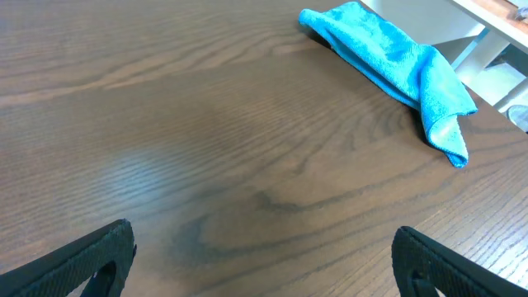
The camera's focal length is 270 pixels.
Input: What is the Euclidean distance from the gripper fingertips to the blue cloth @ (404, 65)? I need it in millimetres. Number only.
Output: 370
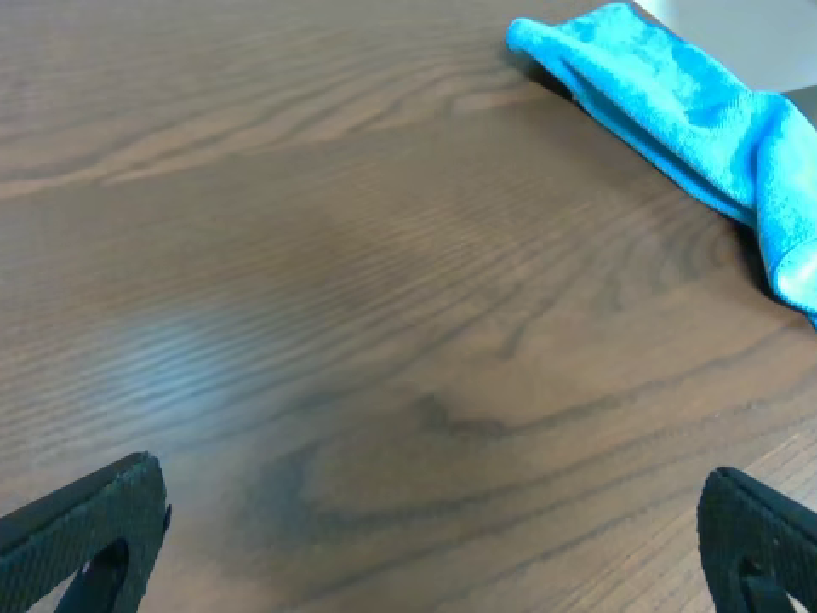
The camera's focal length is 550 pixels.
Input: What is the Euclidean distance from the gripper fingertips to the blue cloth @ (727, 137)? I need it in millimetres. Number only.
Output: 370
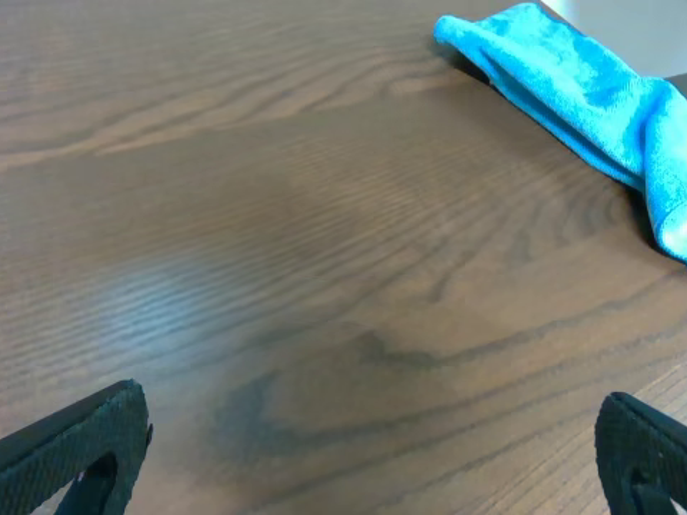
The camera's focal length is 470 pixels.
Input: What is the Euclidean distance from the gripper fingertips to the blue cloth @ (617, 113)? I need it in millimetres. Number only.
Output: 370
